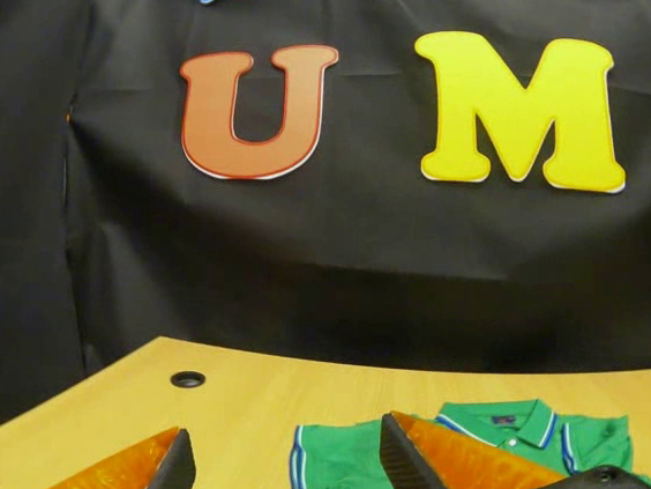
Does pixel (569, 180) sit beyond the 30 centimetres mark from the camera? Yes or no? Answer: yes
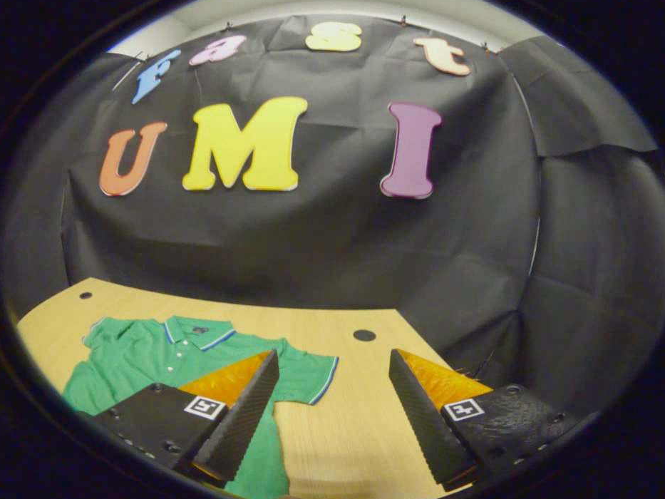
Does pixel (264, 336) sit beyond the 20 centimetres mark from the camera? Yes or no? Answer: yes
